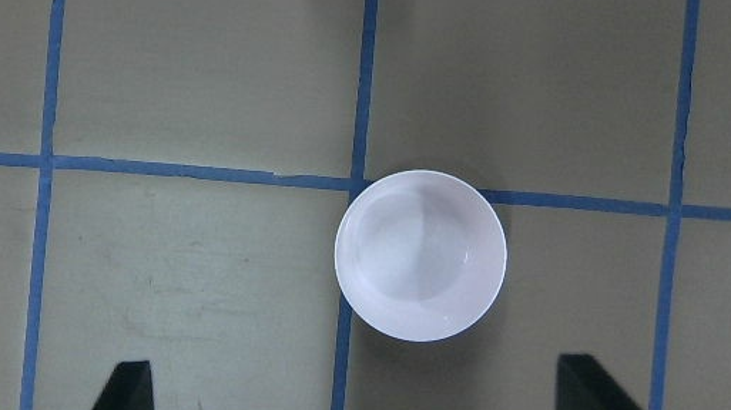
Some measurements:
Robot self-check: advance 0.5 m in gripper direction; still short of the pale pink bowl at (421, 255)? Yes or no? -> no
